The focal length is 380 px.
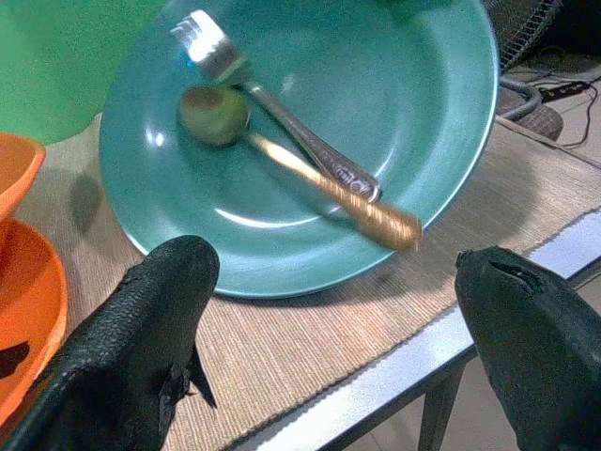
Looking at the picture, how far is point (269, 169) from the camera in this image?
0.221 meters

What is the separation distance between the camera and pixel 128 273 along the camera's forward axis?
0.248 ft

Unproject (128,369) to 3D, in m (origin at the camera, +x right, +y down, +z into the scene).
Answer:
(-0.028, 0.023, 0.060)

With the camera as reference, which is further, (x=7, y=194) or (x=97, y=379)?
(x=7, y=194)

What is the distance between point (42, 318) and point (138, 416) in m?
0.162

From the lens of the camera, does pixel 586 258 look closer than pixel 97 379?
No

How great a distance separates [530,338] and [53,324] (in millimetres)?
200

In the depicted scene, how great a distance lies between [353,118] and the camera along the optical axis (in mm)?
215

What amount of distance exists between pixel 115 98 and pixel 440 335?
23.4 cm

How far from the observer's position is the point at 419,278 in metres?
0.180

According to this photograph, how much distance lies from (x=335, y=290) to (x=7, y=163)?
0.205m

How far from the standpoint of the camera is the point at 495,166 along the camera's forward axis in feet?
0.714

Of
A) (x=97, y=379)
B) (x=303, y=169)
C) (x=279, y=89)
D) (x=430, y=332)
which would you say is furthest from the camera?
(x=279, y=89)

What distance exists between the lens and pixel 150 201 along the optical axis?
0.728 feet

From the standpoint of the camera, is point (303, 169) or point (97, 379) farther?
point (303, 169)

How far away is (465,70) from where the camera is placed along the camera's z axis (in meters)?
0.180

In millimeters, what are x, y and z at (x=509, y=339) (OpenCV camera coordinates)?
(42, 23, 77)

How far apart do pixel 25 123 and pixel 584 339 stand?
15.69 inches

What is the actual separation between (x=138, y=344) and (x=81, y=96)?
339 millimetres

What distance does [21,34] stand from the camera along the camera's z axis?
11.39 inches

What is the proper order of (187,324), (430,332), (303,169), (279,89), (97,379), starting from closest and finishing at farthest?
(97,379), (187,324), (430,332), (303,169), (279,89)

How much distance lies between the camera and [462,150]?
0.574 feet

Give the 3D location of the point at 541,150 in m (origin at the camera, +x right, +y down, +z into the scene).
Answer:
(0.139, -0.044, 0.224)
